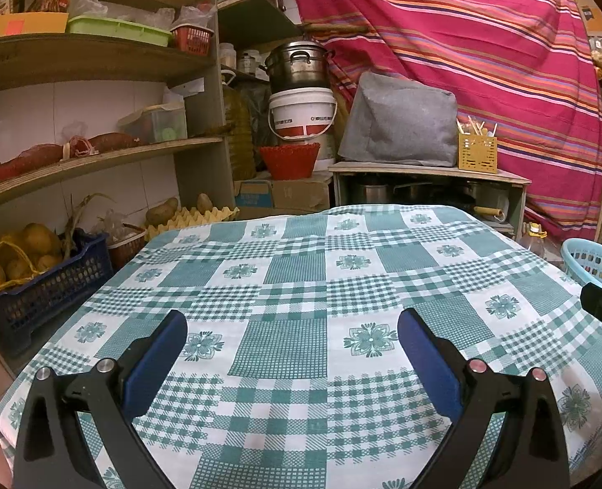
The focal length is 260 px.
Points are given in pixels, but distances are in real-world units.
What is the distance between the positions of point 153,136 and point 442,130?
955 mm

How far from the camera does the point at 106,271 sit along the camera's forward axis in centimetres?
45.2

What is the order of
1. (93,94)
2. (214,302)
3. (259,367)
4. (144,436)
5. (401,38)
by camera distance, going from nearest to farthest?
(144,436), (259,367), (214,302), (93,94), (401,38)

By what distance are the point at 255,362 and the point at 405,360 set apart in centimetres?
12.6

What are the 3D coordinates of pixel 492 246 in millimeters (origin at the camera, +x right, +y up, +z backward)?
(316, -5, -339)

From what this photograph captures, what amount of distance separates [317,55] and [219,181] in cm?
69.3

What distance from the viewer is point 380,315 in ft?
0.798

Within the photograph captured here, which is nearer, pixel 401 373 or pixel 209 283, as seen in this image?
pixel 401 373

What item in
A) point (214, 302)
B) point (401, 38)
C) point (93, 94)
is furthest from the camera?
point (401, 38)

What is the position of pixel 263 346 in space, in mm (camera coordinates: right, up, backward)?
(-33, -92, -218)

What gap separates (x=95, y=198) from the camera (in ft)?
1.935

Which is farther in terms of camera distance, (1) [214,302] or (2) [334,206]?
(2) [334,206]

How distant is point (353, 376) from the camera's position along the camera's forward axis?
0.585 ft

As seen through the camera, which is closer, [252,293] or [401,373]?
[401,373]

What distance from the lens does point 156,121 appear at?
59.1 cm

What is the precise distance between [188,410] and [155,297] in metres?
0.195

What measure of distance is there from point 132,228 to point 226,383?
1.987 feet

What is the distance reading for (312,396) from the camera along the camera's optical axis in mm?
164

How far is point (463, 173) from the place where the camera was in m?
0.714

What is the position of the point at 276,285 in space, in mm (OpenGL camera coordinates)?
(-31, -51, -318)

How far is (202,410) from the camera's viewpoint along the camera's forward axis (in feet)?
0.497

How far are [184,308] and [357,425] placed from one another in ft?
0.757

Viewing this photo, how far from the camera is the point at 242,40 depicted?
999 millimetres
